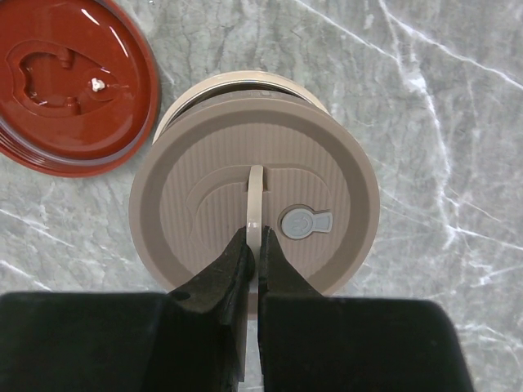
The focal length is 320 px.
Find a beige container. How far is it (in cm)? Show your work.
Location: (242, 120)
Edge pixels: (135, 178), (376, 184)
Apparent size = sqrt((376 - 135)^2 + (184 - 178)^2) = 241 px
True size ≈ 10.5 cm
Depth = focal length * true size / apparent size = 320 * 10.5 / 241 = 13.9 cm
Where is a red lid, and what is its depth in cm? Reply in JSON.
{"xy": [80, 89], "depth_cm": 20.3}
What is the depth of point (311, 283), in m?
0.160
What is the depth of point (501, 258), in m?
0.296
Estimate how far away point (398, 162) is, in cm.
24.8
